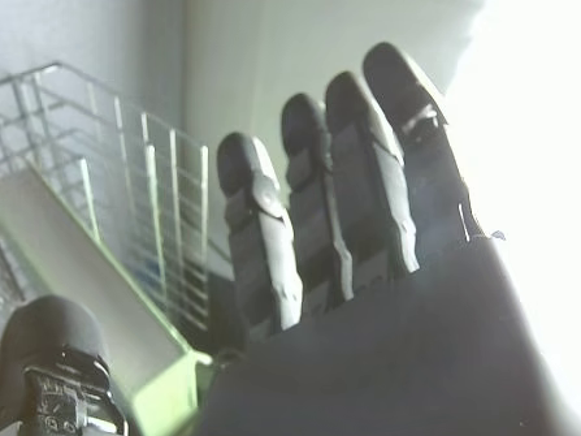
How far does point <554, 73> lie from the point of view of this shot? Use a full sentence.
The estimated depth of point <554, 73> from the camera is 34.2 centimetres.

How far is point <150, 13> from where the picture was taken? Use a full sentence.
From the lens, point <150, 13> is about 38.9 centimetres away.

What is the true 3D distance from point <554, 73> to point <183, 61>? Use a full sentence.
In the real scene, point <554, 73> and point <183, 61> are separated by 35.5 centimetres, point to point.

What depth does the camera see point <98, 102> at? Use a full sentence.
The z-distance from the camera to point <98, 102> is 37.9 centimetres.

